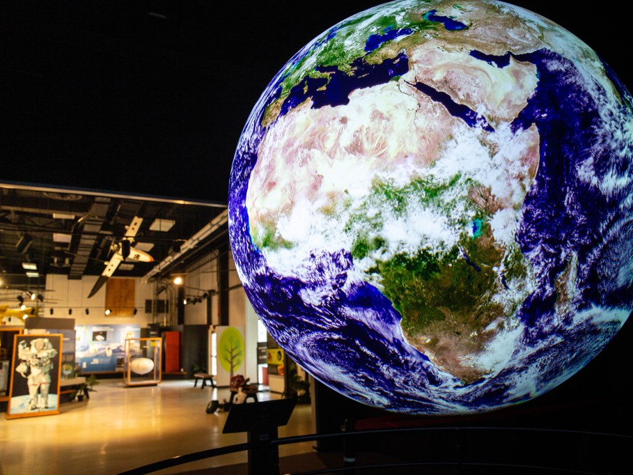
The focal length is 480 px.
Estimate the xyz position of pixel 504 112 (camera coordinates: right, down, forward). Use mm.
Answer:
(429, -285, 1080)

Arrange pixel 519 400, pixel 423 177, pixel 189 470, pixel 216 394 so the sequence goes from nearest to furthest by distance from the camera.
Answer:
1. pixel 423 177
2. pixel 519 400
3. pixel 189 470
4. pixel 216 394

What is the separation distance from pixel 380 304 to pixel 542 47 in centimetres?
77

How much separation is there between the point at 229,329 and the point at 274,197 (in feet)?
45.9

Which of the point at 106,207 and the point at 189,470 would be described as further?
the point at 106,207

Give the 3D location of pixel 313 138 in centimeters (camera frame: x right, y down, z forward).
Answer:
(-1, -24, 117)

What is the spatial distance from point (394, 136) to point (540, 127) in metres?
0.34

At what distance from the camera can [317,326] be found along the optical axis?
3.93 feet

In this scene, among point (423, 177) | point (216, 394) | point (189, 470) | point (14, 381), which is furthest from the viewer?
point (216, 394)

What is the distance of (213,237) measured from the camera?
1643 cm

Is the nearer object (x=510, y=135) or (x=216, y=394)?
(x=510, y=135)

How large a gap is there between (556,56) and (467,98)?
306 millimetres

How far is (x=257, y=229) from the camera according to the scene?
4.16ft

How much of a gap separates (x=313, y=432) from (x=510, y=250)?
6.49m

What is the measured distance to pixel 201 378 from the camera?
17597 millimetres

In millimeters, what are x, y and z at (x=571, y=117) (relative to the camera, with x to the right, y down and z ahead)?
(604, -284, 1119)

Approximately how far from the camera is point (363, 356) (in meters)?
1.19

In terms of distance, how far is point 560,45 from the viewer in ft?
4.03

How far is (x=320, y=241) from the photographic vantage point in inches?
43.8

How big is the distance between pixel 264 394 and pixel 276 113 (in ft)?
45.3

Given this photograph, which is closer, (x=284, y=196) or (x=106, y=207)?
(x=284, y=196)

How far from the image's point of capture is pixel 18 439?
8.58m

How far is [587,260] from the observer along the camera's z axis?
1.10 m
